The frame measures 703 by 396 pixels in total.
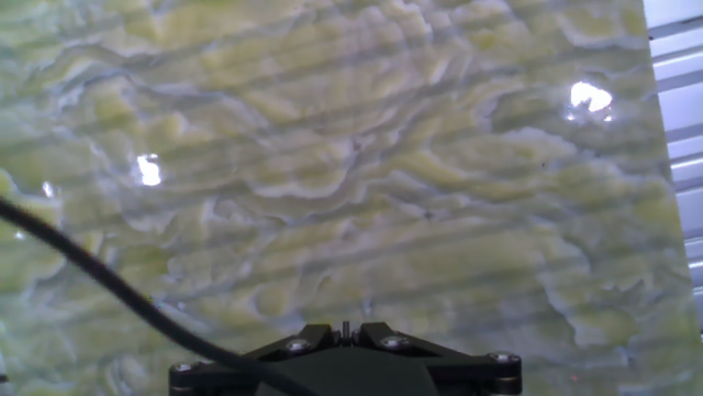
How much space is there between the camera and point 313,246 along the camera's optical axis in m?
0.42

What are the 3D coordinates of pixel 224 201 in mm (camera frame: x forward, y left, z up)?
(421, 110, -7)

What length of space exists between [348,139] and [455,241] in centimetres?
12.0

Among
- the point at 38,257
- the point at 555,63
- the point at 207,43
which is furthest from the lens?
the point at 38,257

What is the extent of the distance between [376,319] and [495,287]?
102 mm

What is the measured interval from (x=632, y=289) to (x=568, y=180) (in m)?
0.10

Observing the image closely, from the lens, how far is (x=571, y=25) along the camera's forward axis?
0.38 metres

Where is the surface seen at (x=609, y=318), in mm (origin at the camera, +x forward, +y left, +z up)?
(397, -202, -99)

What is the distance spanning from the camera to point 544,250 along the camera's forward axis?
39.6 centimetres

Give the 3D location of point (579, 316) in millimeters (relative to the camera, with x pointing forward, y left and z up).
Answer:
(399, -180, -98)

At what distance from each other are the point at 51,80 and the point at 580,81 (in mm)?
434

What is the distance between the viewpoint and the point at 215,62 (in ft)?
1.34

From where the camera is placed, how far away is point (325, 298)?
42.0 centimetres

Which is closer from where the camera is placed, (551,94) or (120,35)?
(551,94)

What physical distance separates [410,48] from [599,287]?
0.789ft

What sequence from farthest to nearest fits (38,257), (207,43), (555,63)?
(38,257) > (207,43) > (555,63)

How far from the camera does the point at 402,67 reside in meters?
0.39

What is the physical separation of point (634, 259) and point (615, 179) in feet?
0.21

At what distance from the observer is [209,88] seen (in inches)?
16.21

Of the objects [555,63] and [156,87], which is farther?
[156,87]

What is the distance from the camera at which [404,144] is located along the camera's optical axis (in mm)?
400

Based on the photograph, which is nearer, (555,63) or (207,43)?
(555,63)

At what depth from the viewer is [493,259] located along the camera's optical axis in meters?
0.40
